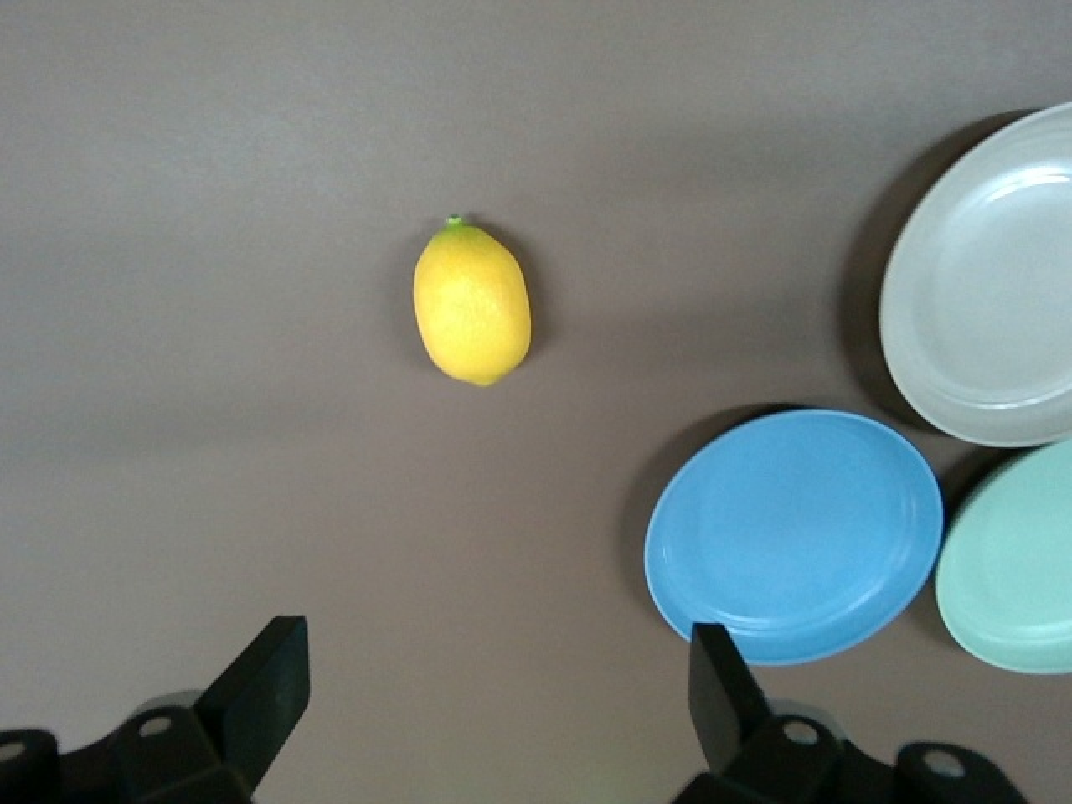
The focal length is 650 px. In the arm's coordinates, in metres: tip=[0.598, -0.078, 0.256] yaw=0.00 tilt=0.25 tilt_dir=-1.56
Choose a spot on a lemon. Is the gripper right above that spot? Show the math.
Lemon: pixel (473, 305)
Going straight down, the gripper lands at: (522, 368)
Offset right in the picture ≈ -0.022 m
Offset up in the picture ≈ 0.052 m
Picture right, in the arm's axes = (cos(yaw), sin(yaw)) = (cos(0.00), sin(0.00)) = (1.000, 0.000)
Picture up, in the arm's axes = (-sin(yaw), cos(yaw)) = (0.000, 1.000)
Move = offset right · picture right + offset up · picture up = -0.022 · (1.000, 0.000) + 0.052 · (0.000, 1.000) = (-0.022, 0.052) m
Goal = tip + move = (0.598, -0.078) + (-0.022, 0.052) = (0.576, -0.026) m
Distance to move = √((-0.022)² + 0.052²) = 0.056 m
Lined up (within 0.02 m)? 0.056 ≥ 0.02, so no
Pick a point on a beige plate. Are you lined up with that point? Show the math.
Beige plate: pixel (987, 285)
Going straight down, the gripper lands at: (522, 368)
Offset right in the picture ≈ 0.279 m
Offset up in the picture ≈ 0.049 m
Picture right, in the arm's axes = (cos(yaw), sin(yaw)) = (cos(0.00), sin(0.00)) = (1.000, 0.000)
Picture up, in the arm's axes = (-sin(yaw), cos(yaw)) = (0.000, 1.000)
Move = offset right · picture right + offset up · picture up = 0.279 · (1.000, 0.000) + 0.049 · (0.000, 1.000) = (0.279, 0.049) m
Goal = tip + move = (0.598, -0.078) + (0.279, 0.049) = (0.877, -0.029) m
Distance to move = √(0.279² + 0.049²) = 0.283 m
Lined up (within 0.02 m)? 0.283 ≥ 0.02, so no
